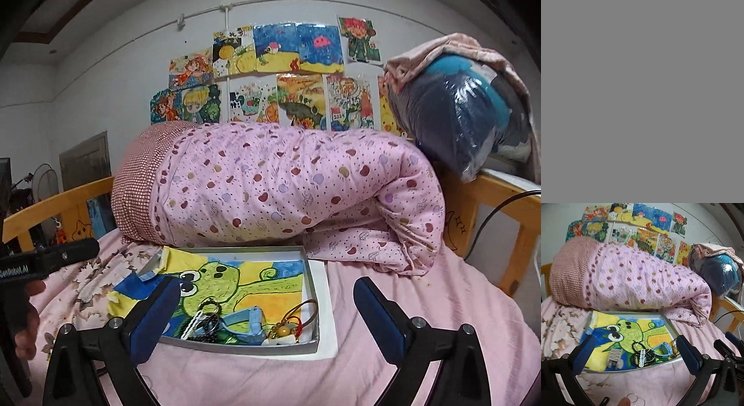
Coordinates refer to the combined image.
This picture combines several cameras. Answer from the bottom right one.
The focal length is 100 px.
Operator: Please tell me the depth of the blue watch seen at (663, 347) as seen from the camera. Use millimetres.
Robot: 301 mm
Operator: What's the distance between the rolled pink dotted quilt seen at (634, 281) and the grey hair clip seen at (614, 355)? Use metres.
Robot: 0.279 m
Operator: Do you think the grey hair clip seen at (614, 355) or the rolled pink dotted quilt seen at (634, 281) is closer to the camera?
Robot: the grey hair clip
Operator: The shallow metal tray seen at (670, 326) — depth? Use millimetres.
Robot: 422 mm
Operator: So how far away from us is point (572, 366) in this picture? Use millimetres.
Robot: 48 mm
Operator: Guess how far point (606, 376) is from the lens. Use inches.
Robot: 7.4 in
